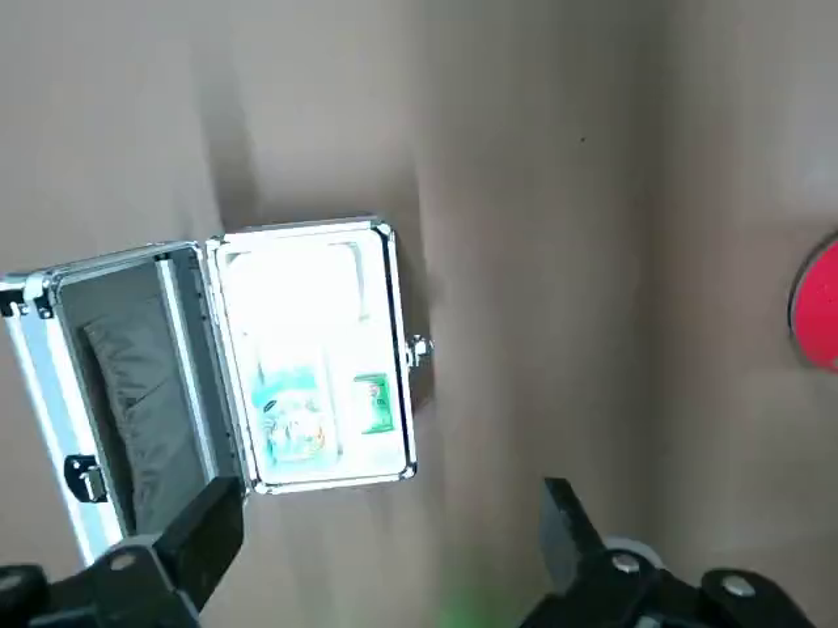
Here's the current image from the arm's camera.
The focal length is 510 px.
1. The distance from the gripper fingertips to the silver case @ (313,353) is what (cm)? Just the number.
34.9
